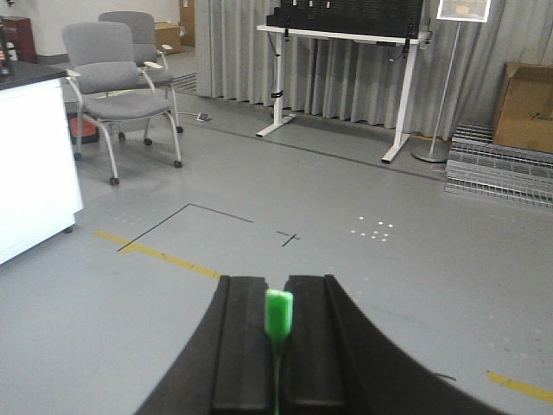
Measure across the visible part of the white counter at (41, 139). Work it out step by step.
Physical size ≈ 77.3 cm
Edges: (41, 65), (41, 241)
Size in the image = 241 − 65 = 176 px
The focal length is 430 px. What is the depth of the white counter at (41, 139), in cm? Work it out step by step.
Distance = focal length × physical size ÷ size in the image = 430 × 77.3 ÷ 176 = 188.9 cm
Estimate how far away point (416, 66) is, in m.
3.319
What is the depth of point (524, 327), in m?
1.623
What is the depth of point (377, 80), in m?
3.491
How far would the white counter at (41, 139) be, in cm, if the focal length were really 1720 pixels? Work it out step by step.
Distance = focal length × physical size ÷ size in the image = 1720 × 77.3 ÷ 176 = 755.4 cm
